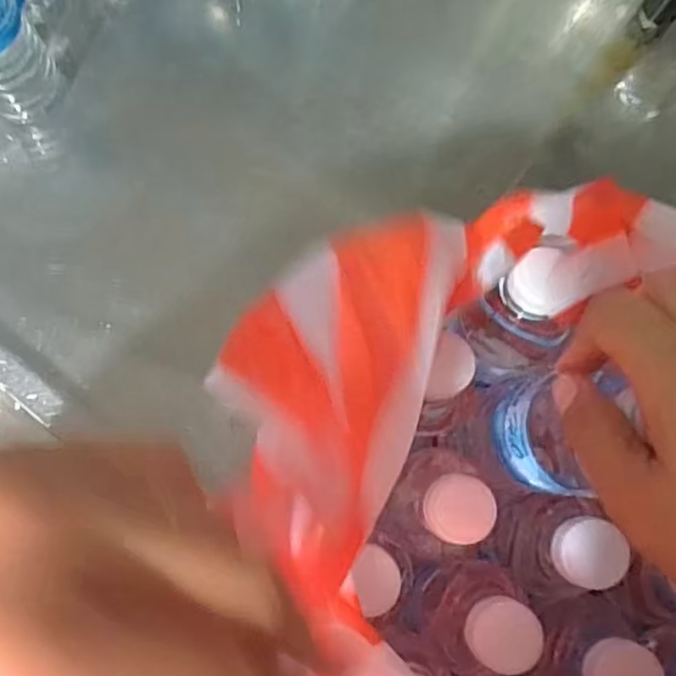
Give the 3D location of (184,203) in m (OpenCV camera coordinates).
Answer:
(-0.118, -0.103, 0.497)

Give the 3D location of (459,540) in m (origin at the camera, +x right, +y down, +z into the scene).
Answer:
(0.054, 0.092, 0.298)

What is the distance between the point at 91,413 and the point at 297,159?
9.58 inches

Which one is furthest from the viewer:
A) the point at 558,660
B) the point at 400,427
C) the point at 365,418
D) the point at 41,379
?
the point at 41,379

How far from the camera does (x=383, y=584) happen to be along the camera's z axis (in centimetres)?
28.3

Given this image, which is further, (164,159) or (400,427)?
(164,159)

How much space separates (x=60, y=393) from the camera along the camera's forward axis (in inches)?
17.86

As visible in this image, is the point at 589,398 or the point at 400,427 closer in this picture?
the point at 400,427

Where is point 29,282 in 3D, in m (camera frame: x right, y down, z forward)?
(-0.232, -0.042, 0.472)

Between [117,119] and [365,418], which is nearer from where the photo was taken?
[365,418]

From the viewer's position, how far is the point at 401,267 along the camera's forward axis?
0.745 ft

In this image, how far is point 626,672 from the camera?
293mm

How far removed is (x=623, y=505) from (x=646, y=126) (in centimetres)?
40.3

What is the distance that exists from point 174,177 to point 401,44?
281mm

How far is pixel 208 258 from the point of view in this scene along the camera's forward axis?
19.20 inches

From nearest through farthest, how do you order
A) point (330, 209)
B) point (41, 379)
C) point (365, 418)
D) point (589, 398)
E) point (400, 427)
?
point (365, 418) < point (400, 427) < point (589, 398) < point (41, 379) < point (330, 209)

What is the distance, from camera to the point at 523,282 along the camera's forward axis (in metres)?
0.32

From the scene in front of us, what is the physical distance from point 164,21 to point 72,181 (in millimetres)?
152

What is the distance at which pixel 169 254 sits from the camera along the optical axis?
490mm

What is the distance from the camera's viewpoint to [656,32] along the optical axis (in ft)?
1.83

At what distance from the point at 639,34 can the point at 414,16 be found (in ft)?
0.62

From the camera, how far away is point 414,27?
0.64m

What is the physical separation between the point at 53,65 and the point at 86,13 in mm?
54
